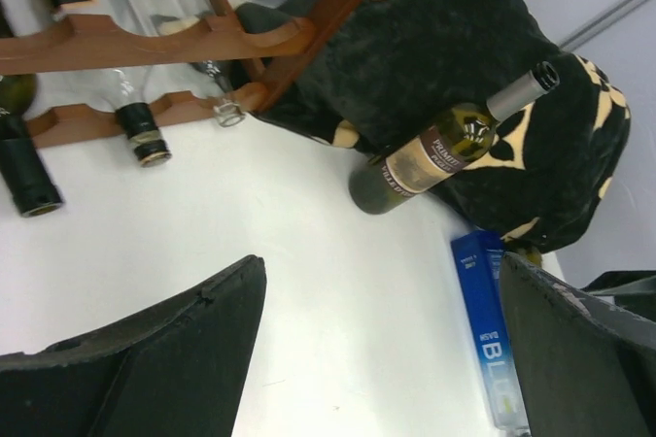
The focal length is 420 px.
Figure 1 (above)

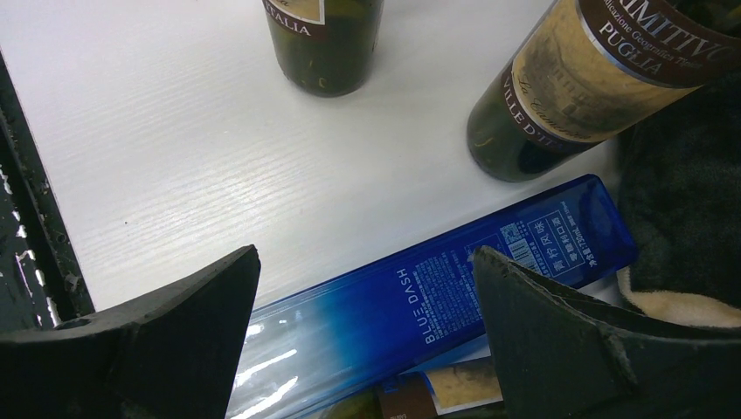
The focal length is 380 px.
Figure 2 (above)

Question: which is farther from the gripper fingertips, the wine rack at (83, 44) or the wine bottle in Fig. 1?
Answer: The wine bottle.

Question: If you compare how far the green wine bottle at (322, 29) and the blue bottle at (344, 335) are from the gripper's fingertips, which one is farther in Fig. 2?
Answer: The green wine bottle.

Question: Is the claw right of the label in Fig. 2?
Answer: Yep.

